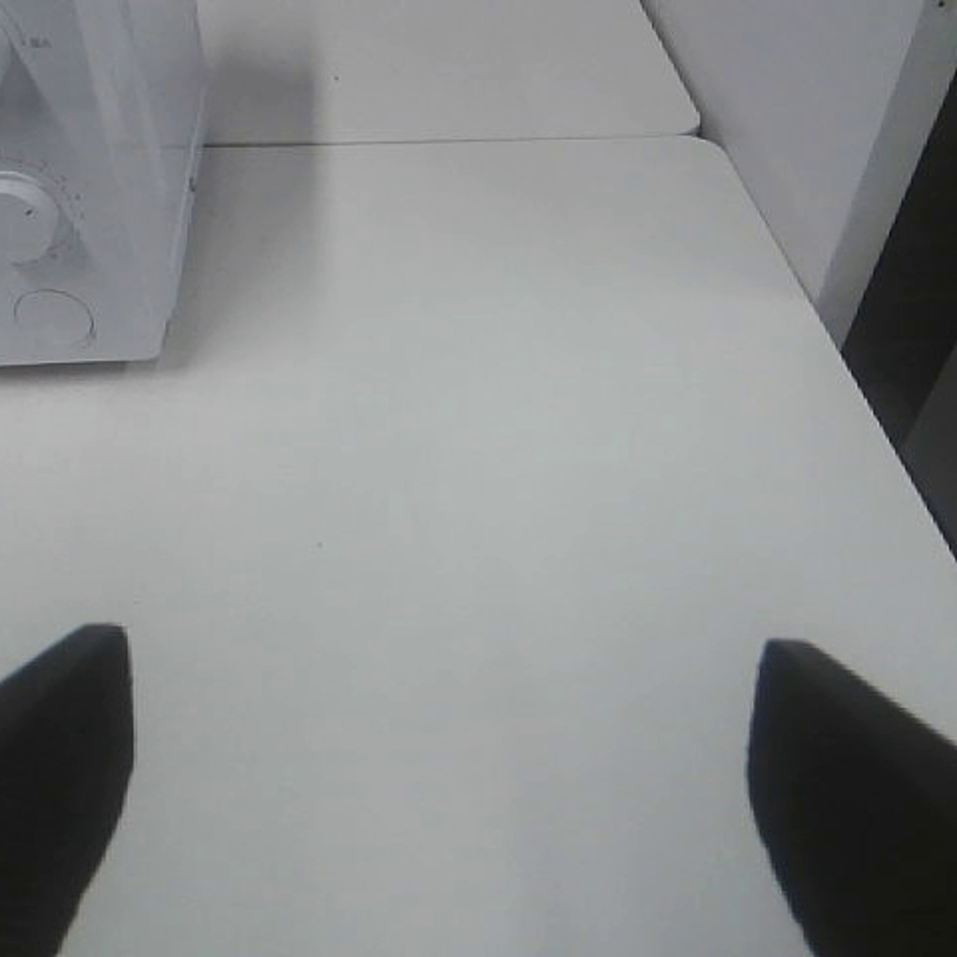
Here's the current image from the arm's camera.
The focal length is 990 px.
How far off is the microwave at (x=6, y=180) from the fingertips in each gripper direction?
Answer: It's 18.2 centimeters left, 2.3 centimeters up and 34.0 centimeters forward.
